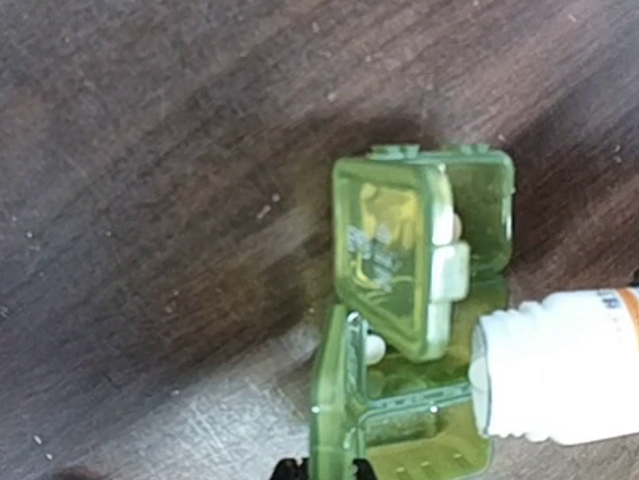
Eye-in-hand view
farther object (the pill box at (x=415, y=287) | point (x=342, y=461)): The pill box at (x=415, y=287)
farther from viewpoint point (x=484, y=477) vs point (x=13, y=355): Point (x=484, y=477)
point-to-point distance point (x=274, y=457)–the pill box at (x=415, y=287): 7 cm
point (x=238, y=73) depth estimate: 13 cm
camera-to-point (x=274, y=457) distance: 14 cm
depth to point (x=332, y=159): 13 cm
